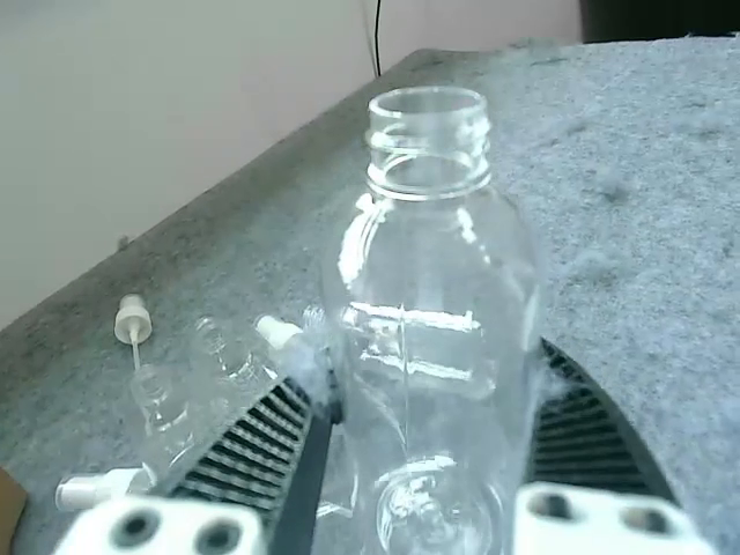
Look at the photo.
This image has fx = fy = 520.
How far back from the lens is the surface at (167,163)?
Roughly 50 cm
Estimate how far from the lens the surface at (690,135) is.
Roughly 37 cm
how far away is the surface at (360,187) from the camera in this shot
Roughly 45 cm
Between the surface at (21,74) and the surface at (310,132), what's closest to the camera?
The surface at (21,74)
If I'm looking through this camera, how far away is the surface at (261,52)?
Roughly 55 cm
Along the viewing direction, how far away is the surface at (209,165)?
Roughly 53 cm
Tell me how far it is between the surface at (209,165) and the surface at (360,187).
Roughly 18 cm
